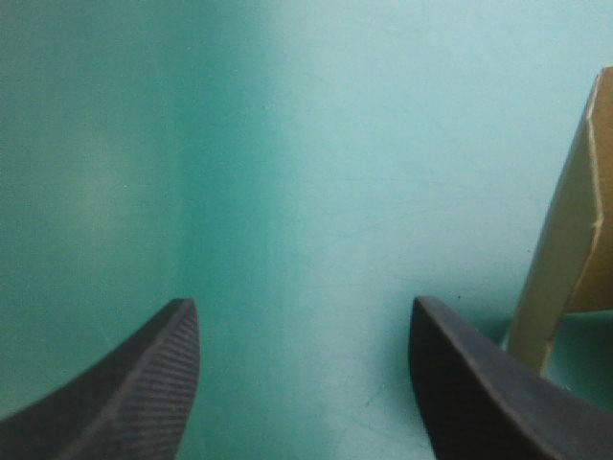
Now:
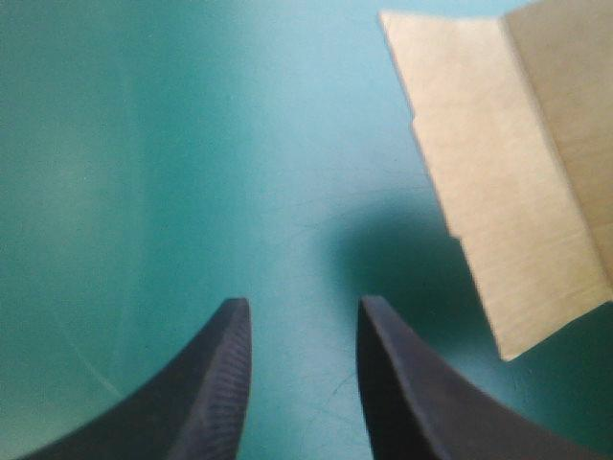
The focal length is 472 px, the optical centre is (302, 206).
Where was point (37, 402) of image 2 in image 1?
hidden
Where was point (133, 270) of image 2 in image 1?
[168, 274]
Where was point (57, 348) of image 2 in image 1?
[94, 348]
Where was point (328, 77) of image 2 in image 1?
[362, 85]
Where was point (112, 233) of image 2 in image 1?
[148, 236]
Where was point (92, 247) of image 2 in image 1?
[129, 250]
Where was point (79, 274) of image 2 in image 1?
[116, 276]
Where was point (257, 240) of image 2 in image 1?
[290, 247]
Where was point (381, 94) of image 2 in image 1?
[416, 104]
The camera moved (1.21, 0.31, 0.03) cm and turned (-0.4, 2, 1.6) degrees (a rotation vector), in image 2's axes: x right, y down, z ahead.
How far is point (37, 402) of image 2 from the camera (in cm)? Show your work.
In image 1: hidden, so can't triangulate
Estimated depth ≈ 27.0 cm
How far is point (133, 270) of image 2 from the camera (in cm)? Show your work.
In image 1: (168, 274)
Lens distortion: small
Corrected for the turn = (168, 274) rotated by (0.4, -2, -1.6) degrees = (152, 275)
Parallax in x = 152 − 133 = 19 px
Pixels from centre = 152 − 302 = -150 px
Depth = (focal length × move right − pixels from centre × move ahead) / parallax = (472 × 1.21 − (-150) × 0.03) / 19 = (571.12 − (-4.5)) / 19 = 575.62 / 19 = 30.3 cm
